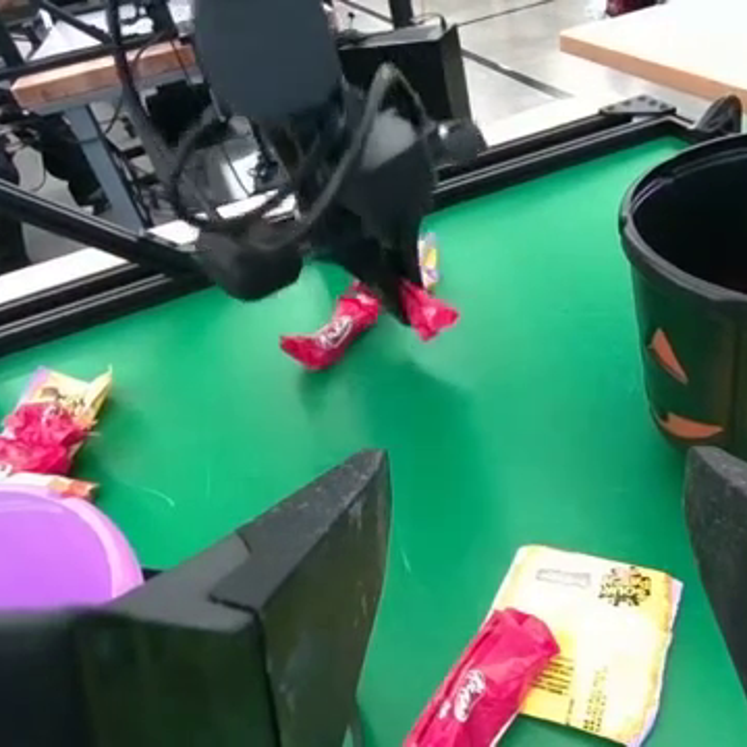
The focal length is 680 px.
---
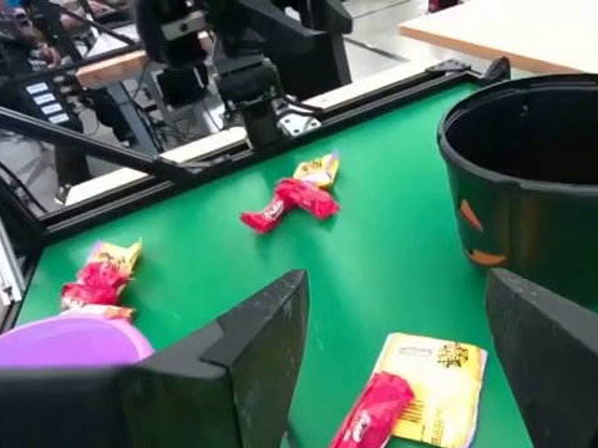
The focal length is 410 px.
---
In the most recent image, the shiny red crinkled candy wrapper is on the left.
